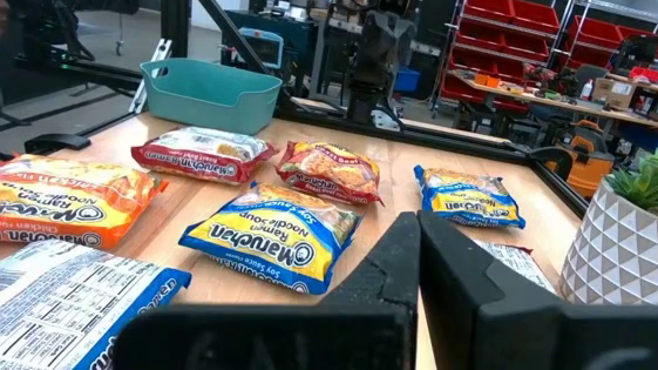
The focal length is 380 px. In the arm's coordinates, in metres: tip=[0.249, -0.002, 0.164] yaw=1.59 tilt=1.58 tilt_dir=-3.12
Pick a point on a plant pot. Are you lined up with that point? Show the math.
Plant pot: at (639, 262)
Going straight down, the gripper lands: below the image
Error right in the image ~ 0.234 m
Error up in the image ~ 0.175 m
Image right, in the arm's axes = (cos(yaw), sin(yaw)) = (cos(1.59), sin(1.59)) = (-0.019, 1.000)
Image up, in the arm's axes = (-sin(yaw), cos(yaw)) = (-1.000, -0.019)
Move = error right * image right + error up * image up = 0.234 * (-0.019, 1.000) + 0.175 * (-1.000, -0.019) = (-0.179, 0.231) m
New position = tip + move = (0.249, -0.002) + (-0.179, 0.231) = (0.070, 0.229) m
Distance to move = sqrt((-0.179)**2 + 0.231**2) = 0.292 m
Lined up (within 0.02 m)? 0.292 >= 0.02, so no
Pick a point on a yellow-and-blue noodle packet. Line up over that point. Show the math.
Yellow-and-blue noodle packet: at (277, 234)
Going straight down, the gripper lands: below the image
Error right in the image ~ -0.073 m
Error up in the image ~ 0.195 m
Image right, in the arm's axes = (cos(yaw), sin(yaw)) = (cos(1.59), sin(1.59)) = (-0.019, 1.000)
Image up, in the arm's axes = (-sin(yaw), cos(yaw)) = (-1.000, -0.019)
Move = error right * image right + error up * image up = -0.073 * (-0.019, 1.000) + 0.195 * (-1.000, -0.019) = (-0.194, -0.077) m
New position = tip + move = (0.249, -0.002) + (-0.194, -0.077) = (0.055, -0.079) m
Distance to move = sqrt((-0.194)**2 + (-0.077)**2) = 0.209 m
Lined up to begin with (within 0.02 m)? 0.209 >= 0.02, so no
